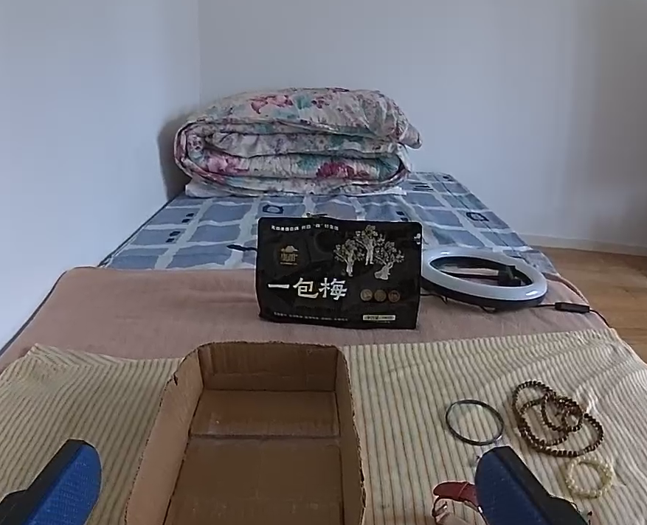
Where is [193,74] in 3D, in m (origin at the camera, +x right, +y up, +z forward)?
(-0.488, 0.748, 1.628)

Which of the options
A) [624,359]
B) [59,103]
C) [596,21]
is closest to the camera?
[624,359]

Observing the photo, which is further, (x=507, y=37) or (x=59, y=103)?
(x=507, y=37)

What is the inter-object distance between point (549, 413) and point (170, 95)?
139.0 cm

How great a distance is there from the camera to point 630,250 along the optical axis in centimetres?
199.9

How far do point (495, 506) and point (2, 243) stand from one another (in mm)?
734

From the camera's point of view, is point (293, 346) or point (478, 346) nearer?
point (293, 346)

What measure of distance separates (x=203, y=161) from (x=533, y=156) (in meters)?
1.409

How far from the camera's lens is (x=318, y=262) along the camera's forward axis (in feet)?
2.143

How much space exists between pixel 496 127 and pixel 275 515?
1.850 metres

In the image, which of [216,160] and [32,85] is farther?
[216,160]

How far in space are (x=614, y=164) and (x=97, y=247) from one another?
7.094 ft

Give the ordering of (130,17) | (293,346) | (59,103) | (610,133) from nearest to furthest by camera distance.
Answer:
1. (293,346)
2. (59,103)
3. (130,17)
4. (610,133)

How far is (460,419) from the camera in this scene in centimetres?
46.8

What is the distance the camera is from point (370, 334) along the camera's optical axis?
2.101 feet

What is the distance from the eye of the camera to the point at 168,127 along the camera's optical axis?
4.546 feet

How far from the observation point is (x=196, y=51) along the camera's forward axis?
1.662m

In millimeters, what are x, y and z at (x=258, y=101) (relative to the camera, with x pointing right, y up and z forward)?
(-188, 495, 1320)

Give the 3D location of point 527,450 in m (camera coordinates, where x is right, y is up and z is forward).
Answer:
(0.225, -0.193, 0.424)

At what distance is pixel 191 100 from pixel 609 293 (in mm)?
1796

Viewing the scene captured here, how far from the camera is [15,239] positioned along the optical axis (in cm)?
61.6

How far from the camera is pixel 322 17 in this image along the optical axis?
5.394 feet

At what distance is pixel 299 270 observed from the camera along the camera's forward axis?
0.655 meters
